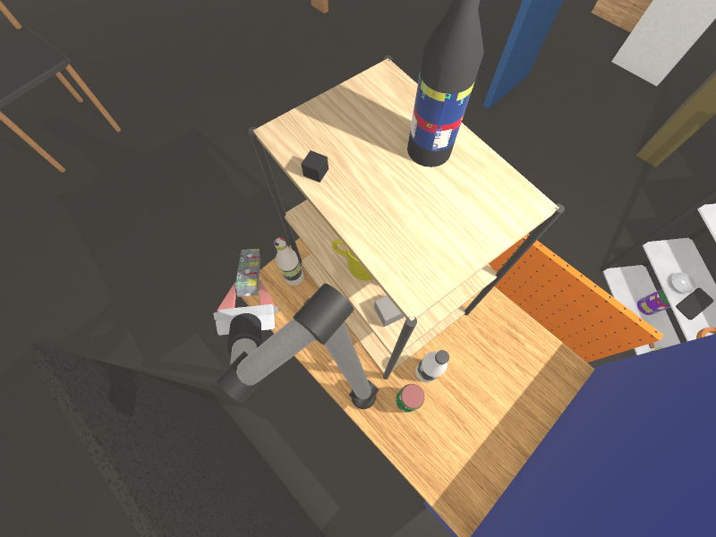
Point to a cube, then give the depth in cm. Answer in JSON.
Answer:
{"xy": [387, 311], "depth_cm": 77.2}

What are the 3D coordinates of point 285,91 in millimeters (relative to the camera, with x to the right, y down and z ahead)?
(-458, -1110, 2336)

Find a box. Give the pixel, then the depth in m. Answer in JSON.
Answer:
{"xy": [248, 273], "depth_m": 0.832}

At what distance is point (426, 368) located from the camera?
36.17 inches

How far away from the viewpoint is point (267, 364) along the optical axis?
1.675ft

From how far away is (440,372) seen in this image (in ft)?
2.986

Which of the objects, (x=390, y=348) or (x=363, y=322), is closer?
(x=390, y=348)

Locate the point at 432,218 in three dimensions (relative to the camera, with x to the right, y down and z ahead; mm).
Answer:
(119, -79, 592)

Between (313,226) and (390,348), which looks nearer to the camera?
(390,348)

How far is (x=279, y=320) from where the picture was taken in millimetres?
1119

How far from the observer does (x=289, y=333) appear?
47.8 cm

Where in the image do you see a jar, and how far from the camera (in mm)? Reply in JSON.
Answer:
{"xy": [410, 397], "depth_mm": 901}

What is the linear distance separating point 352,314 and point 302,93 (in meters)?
1.764

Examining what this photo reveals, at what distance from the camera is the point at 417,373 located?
40.66 inches

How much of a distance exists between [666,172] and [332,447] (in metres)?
2.288

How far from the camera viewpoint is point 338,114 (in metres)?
0.682

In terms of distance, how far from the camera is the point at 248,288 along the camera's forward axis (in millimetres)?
804

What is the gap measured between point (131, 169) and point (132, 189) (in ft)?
0.461

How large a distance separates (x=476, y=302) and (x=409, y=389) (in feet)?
0.993

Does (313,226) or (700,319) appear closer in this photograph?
(313,226)
